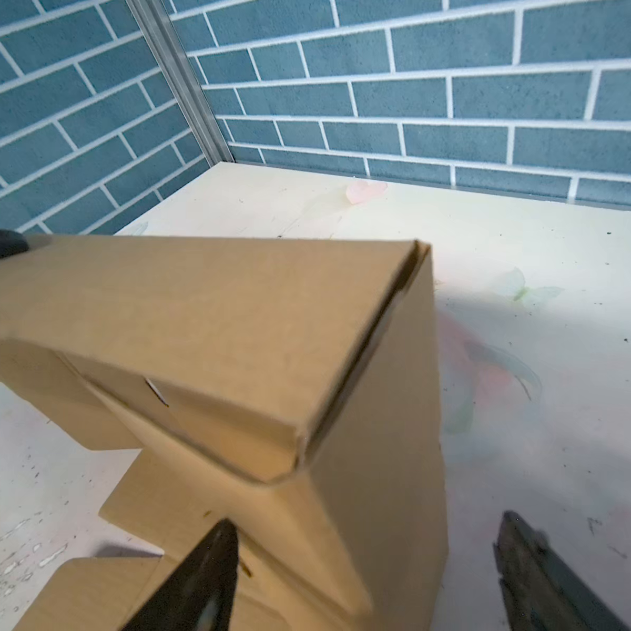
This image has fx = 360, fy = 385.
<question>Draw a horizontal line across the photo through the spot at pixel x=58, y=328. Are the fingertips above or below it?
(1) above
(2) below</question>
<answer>(2) below</answer>
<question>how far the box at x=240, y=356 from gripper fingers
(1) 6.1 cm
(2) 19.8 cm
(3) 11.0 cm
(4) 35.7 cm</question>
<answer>(1) 6.1 cm</answer>
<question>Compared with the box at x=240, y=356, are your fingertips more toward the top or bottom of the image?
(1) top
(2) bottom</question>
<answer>(2) bottom</answer>
